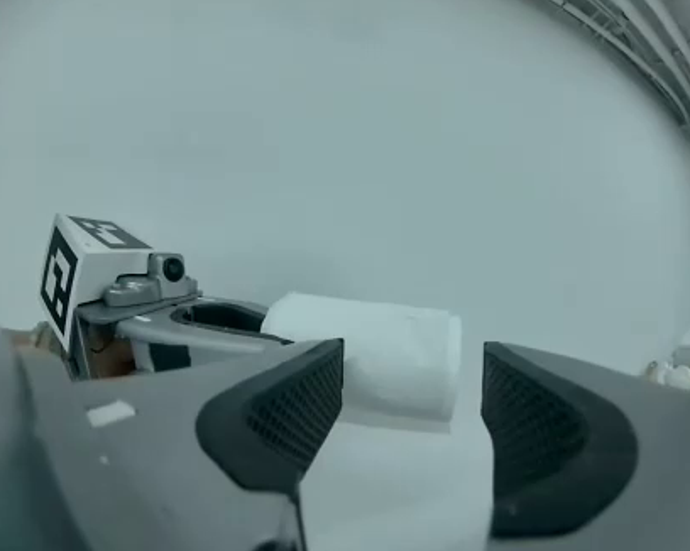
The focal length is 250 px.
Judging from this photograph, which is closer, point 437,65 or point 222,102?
point 222,102

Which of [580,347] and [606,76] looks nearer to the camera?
[580,347]

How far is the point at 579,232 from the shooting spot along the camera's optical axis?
0.558m

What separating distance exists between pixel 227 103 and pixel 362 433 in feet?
2.238

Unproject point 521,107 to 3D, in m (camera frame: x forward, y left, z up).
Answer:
(0.532, -0.514, 0.497)

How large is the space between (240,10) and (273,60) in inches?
7.91

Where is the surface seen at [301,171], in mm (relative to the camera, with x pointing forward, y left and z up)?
(461, 87, 190)

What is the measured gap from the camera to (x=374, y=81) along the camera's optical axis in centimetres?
47.7

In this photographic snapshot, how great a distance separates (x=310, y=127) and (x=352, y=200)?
17.2 cm

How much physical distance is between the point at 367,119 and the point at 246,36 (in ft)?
1.171

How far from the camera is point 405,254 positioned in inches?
19.17

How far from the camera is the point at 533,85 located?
0.542m

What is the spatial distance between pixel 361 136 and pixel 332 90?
0.126m

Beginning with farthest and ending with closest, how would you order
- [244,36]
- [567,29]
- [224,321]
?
1. [567,29]
2. [244,36]
3. [224,321]

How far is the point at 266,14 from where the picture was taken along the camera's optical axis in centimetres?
43.5

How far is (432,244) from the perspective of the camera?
1.622ft

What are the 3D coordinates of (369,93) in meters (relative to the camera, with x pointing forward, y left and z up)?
(0.476, -0.036, 0.397)

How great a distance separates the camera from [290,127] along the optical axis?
45.6 cm

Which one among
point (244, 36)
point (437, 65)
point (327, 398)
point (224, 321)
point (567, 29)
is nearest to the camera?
point (327, 398)

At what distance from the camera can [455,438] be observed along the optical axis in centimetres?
49.8

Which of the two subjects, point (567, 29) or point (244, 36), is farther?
point (567, 29)

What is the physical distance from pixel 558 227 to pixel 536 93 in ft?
1.566

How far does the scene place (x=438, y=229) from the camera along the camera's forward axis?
497 millimetres
